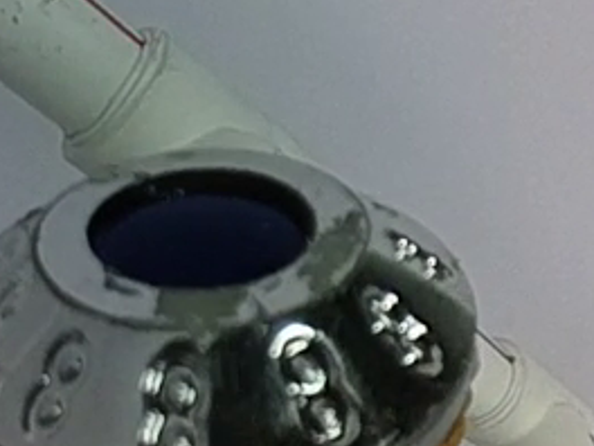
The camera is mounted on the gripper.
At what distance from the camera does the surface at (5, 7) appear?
13.6 centimeters
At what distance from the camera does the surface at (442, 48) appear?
50.2 centimeters
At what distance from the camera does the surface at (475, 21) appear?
49.4 centimeters
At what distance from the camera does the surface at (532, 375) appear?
23.7 centimeters
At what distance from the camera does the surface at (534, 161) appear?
54.0 centimeters
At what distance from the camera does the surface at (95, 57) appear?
15.3 centimeters
